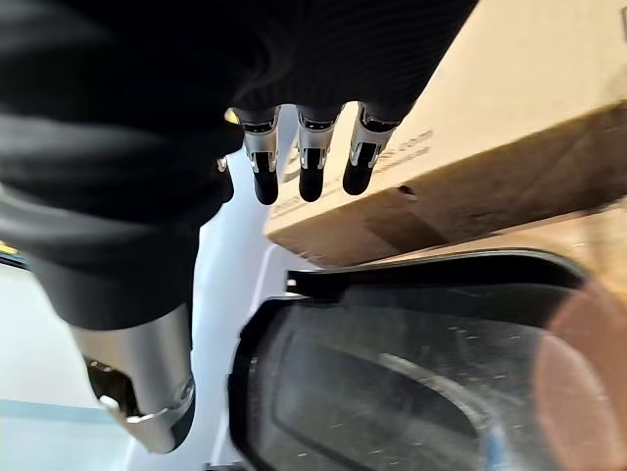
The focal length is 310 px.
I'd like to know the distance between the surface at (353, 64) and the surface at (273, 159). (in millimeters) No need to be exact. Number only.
87
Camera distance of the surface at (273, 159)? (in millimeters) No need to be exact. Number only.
155
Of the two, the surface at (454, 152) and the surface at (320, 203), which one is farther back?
surface at (320, 203)
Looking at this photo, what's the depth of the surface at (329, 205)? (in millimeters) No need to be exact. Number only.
261
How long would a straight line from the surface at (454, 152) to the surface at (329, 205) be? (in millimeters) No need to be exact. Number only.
105
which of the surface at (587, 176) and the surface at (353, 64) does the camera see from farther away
surface at (587, 176)
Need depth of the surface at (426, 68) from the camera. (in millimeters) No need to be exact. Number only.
78
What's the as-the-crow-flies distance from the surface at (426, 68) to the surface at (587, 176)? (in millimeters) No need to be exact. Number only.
137
